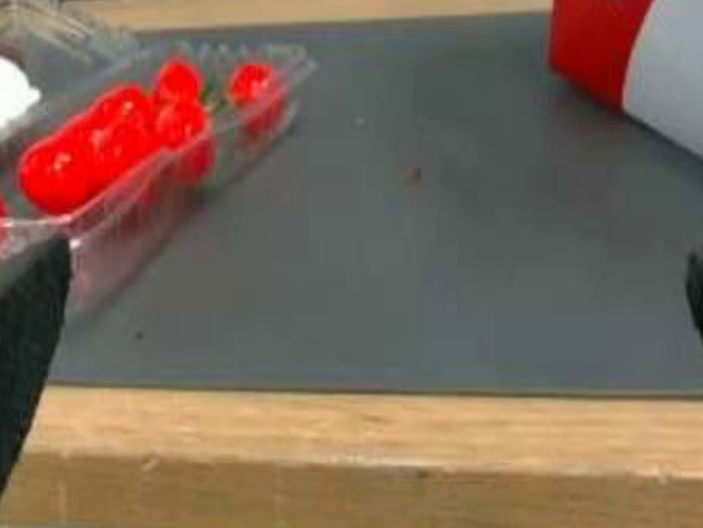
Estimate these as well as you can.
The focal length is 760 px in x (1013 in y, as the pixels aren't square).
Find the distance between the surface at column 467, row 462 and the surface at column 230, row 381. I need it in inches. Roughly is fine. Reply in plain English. About 3 in apart.
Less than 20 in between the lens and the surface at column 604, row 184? Yep
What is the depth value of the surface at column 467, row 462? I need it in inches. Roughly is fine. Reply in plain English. That's 8 in.
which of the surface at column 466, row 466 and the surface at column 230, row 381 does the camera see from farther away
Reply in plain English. The surface at column 230, row 381 is further.
